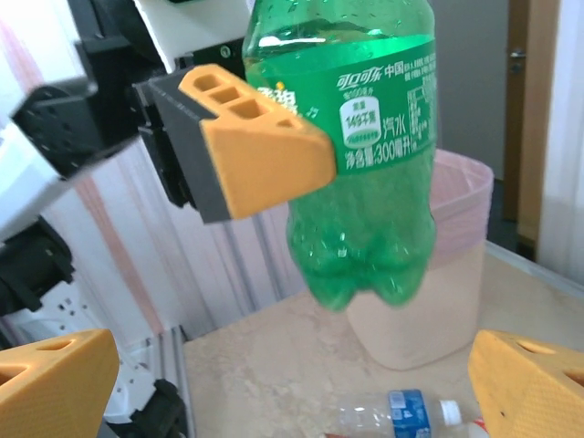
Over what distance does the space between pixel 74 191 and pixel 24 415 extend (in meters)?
0.716

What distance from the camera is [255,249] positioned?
0.853 m

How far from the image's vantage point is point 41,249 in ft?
1.346

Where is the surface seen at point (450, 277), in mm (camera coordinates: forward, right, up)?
(515, 231, -88)

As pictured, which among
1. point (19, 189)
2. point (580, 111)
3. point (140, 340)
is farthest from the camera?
point (140, 340)

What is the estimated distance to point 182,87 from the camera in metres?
0.123

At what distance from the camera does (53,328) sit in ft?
1.337

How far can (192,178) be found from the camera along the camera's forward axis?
0.449 feet

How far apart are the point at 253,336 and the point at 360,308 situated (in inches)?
11.32

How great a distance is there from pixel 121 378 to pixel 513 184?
2.220 meters

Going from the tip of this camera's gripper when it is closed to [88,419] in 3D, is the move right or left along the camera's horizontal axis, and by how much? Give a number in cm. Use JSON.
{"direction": "left", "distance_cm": 4.8}

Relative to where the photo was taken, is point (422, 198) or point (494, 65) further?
point (494, 65)

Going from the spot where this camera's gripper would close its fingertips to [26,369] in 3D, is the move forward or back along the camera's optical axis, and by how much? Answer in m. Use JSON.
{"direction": "back", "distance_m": 0.024}

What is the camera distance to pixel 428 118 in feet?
0.352

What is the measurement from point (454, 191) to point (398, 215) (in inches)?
20.98

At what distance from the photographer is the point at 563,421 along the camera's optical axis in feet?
0.208

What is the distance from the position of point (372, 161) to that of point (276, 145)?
1.16 inches

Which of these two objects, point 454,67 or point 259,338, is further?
point 454,67

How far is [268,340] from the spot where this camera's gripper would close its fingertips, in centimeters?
68.0

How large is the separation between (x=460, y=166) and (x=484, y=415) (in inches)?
21.52

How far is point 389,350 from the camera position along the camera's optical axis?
578 mm

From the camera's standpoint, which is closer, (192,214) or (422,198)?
(422,198)

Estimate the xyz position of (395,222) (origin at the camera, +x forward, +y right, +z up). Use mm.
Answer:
(121, 36, -2)

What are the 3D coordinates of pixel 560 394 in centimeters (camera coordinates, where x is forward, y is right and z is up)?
(6.4, 4.8, -3.2)

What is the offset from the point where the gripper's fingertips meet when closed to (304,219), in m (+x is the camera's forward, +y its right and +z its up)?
(0.040, 0.005, 0.033)

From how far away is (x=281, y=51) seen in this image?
0.106 meters

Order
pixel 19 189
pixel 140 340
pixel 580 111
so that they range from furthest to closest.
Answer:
pixel 140 340, pixel 580 111, pixel 19 189
